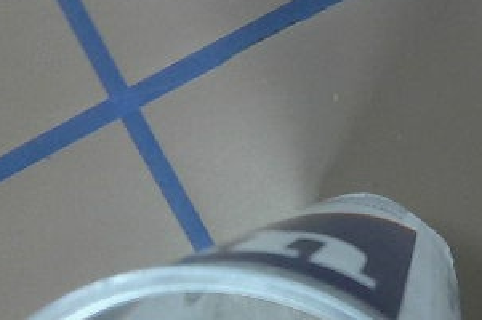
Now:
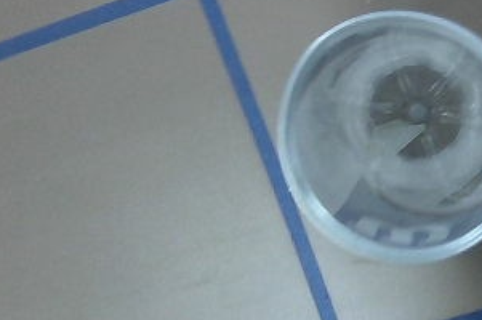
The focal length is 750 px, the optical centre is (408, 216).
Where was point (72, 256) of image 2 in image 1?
out of view
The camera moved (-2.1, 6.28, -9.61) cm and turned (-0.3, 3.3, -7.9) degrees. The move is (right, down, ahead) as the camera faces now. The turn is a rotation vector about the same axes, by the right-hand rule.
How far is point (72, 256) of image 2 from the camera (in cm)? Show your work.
Match in image 1: out of view, so can't triangulate
Depth by eye ≈ 45.9 cm
